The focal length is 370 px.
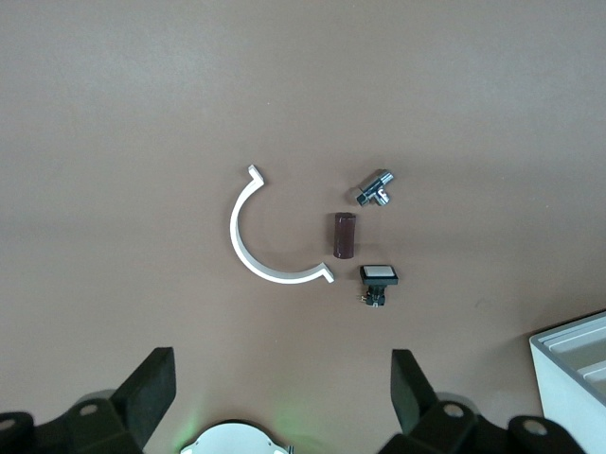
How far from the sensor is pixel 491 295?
1.900 feet

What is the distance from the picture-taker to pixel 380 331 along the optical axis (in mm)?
590

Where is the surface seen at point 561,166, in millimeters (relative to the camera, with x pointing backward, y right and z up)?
(-518, 364, 92)

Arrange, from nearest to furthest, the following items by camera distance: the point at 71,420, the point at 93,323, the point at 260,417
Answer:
the point at 71,420, the point at 93,323, the point at 260,417

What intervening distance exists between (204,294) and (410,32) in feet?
1.499

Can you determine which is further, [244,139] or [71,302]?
[71,302]

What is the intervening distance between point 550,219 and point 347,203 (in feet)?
1.012

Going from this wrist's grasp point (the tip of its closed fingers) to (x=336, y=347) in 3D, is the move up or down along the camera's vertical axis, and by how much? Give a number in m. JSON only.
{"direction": "down", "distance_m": 0.127}

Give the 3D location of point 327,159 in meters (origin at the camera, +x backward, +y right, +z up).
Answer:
(-0.499, 0.029, 0.098)

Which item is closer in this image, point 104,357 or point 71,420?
point 71,420

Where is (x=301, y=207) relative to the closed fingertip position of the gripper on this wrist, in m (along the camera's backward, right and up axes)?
(-0.355, 0.004, 0.095)

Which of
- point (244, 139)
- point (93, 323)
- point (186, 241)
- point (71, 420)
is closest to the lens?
point (71, 420)

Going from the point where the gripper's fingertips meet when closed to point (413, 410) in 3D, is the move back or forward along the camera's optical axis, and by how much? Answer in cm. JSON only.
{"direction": "back", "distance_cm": 4.3}

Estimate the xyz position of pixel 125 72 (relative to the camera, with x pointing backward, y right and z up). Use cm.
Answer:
(-45.4, -22.5, 19.8)

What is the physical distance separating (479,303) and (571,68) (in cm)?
35.2

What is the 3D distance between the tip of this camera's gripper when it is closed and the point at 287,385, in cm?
49.2

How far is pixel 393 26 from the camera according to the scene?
1.482ft

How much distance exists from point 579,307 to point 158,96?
71.3 centimetres

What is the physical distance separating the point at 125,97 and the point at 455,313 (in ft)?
1.877

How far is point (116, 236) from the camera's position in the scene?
521 mm

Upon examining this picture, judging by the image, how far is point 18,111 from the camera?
462 mm

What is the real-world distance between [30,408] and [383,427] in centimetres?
60.1

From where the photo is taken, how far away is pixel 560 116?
49.6 cm

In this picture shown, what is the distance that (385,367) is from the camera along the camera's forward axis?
0.612m

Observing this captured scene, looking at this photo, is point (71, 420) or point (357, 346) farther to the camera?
point (357, 346)

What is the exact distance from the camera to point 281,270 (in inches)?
21.57

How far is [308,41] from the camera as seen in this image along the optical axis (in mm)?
453
